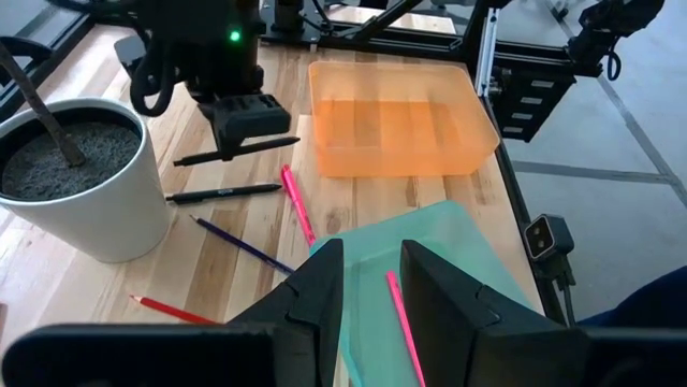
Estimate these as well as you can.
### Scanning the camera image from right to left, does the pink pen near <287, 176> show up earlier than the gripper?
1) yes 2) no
2

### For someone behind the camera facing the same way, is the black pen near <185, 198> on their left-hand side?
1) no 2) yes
2

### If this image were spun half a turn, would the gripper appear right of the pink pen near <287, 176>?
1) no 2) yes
1

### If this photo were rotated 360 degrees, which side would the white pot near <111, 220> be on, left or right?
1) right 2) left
2

